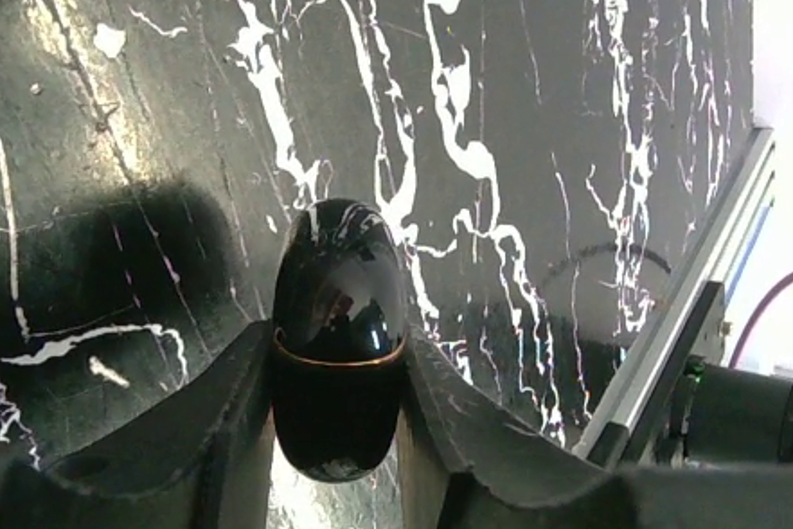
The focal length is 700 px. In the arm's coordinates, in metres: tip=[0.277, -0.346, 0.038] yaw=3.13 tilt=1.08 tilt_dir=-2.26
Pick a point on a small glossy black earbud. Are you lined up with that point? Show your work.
Small glossy black earbud: pixel (342, 297)
Going straight down, the gripper lands at: (245, 317)
Offset right in the image ≈ -0.022 m, after correcting for the viewing angle (in raw pixels, the point is right of the landing spot)
Offset up in the image ≈ 0.015 m
Image right, in the arm's axes = (cos(yaw), sin(yaw)) = (cos(3.13), sin(3.13)) = (-1.000, 0.012)
Image up, in the arm's axes = (-sin(yaw), cos(yaw)) = (-0.012, -1.000)
Move = offset right * image right + offset up * image up = -0.022 * (-1.000, 0.012) + 0.015 * (-0.012, -1.000) = (0.022, -0.015) m
New position = tip + move = (0.277, -0.346) + (0.022, -0.015) = (0.299, -0.361) m
Length of the move = sqrt(0.022^2 + (-0.015)^2) = 0.027 m
Lined up (within 0.02 m)? 0.027 >= 0.02, so no
